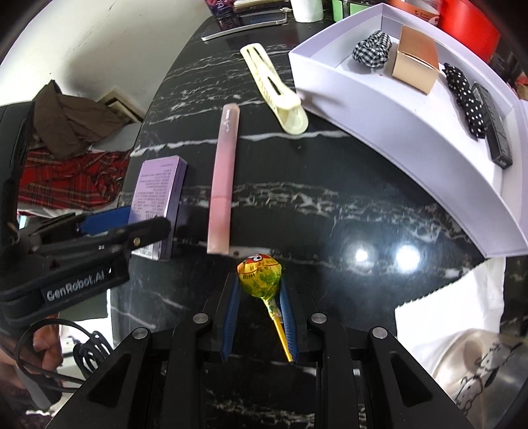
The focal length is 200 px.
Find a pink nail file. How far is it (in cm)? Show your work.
Location: (224, 161)
Edge pixels: (213, 177), (233, 179)
Apparent size = √((233 - 213)² + (179 - 177)²) = 20 px
Physical size ≈ 1.6 cm
Distance from the camera = focal length · physical size / apparent size = 200 · 1.6 / 20 = 16.0 cm
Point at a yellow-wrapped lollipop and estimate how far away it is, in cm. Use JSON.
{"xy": [259, 273], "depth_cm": 11.1}
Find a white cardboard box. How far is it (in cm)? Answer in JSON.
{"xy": [420, 131], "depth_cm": 8.0}
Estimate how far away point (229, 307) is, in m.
0.085
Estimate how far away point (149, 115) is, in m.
0.211
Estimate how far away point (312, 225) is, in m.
0.137
